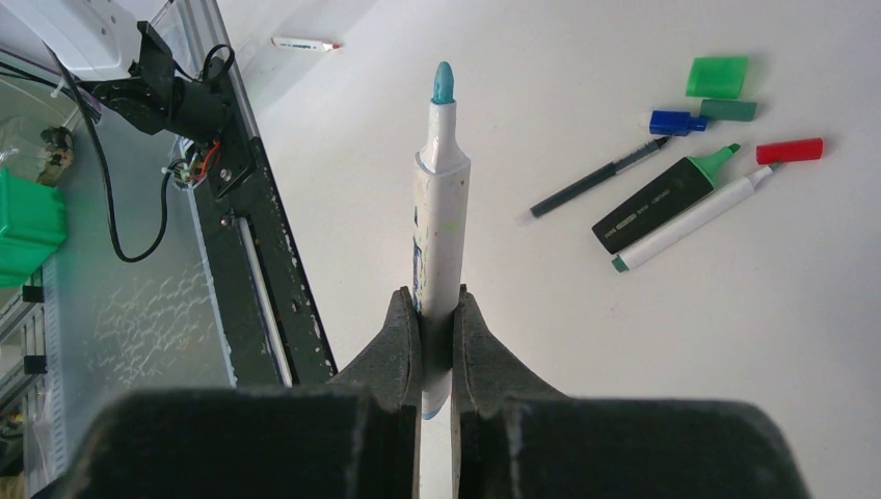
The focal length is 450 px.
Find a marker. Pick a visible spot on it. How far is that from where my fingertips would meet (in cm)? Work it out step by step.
Where the fingertips would meet: pixel (439, 300), depth ≈ 14.9 cm
Marker: pixel (442, 160), depth ≈ 9.9 cm
Forward = object depth - fingertip depth = 9.9 - 14.9 = -5.0 cm
Right of the fingertips ≈ 0.1 cm
Down from the fingertips ≈ -3.6 cm
Straight-line distance = sqrt(forward^2 + right^2 + down^2) = sqrt((-5.0)^2 + 0.1^2 + (-3.6)^2) = 6.2 cm
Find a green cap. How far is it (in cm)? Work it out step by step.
Pixel: (717, 75)
Edges: (716, 57), (716, 98)
Span in pixels = 98 - 57 = 41 px
Actual span ≈ 2.6 cm
Depth = focal length * actual span / span in pixels = 450 * 2.6 / 41 = 28.5 cm
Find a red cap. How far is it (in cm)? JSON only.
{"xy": [799, 150], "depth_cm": 25.6}
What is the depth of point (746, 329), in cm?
25.9
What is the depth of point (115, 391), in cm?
56.0
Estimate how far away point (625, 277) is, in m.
0.297
